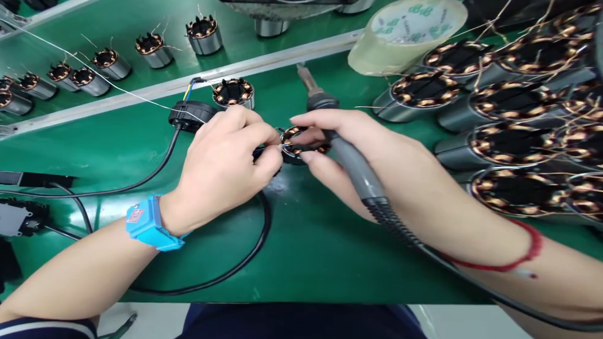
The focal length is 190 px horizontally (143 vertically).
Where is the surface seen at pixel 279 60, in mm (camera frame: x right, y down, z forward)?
(-29, -217, 299)

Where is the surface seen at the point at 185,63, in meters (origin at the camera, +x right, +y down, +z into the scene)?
(-0.194, -0.260, 0.293)

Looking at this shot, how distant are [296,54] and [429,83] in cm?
16.9

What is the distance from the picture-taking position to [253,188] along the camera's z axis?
149mm

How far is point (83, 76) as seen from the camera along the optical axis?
211mm

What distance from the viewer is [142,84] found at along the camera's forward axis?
11.04 inches

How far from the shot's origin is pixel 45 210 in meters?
0.166

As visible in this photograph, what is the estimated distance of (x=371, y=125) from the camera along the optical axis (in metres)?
0.149

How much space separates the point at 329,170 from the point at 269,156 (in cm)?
4.7

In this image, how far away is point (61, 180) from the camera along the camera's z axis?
0.611 ft

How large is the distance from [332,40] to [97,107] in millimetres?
419

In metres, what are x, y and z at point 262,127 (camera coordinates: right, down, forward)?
(-0.028, -0.043, 0.152)

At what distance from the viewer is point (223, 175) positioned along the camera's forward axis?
12.7cm

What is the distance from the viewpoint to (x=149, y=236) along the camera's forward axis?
0.112 metres

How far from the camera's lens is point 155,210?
0.396ft
